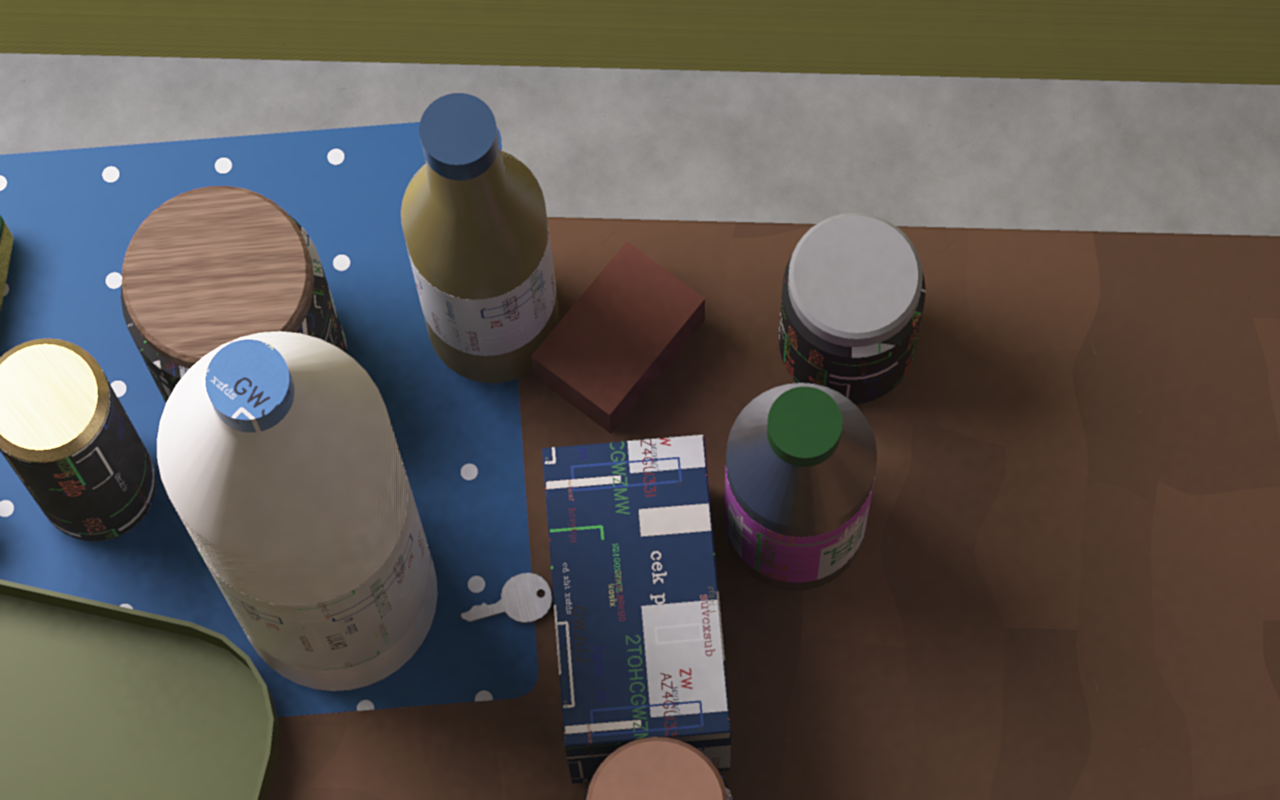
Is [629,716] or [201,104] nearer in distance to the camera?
[629,716]

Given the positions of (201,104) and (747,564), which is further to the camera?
(201,104)

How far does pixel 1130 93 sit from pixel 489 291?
3.136ft

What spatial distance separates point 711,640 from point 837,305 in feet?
0.500

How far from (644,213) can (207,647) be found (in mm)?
816

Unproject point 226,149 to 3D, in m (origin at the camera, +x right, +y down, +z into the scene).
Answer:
(-0.190, -0.115, 1.554)

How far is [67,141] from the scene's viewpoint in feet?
7.420

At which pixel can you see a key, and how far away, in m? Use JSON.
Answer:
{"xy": [517, 601], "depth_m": 1.485}

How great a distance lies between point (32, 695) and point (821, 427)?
38.0 centimetres

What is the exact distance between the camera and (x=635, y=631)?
139.9cm

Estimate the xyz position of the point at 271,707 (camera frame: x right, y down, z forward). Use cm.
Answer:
(-15.9, 13.2, 145.3)

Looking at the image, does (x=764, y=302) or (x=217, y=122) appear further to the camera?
(x=217, y=122)

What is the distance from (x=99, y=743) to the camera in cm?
146.9

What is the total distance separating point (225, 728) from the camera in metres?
1.470

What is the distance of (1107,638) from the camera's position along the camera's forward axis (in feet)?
4.850

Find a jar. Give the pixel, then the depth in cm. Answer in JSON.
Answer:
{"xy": [220, 279], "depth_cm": 140.3}

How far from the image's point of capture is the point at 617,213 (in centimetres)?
223.9

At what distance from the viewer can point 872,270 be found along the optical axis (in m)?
1.431

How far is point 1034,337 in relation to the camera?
1520mm
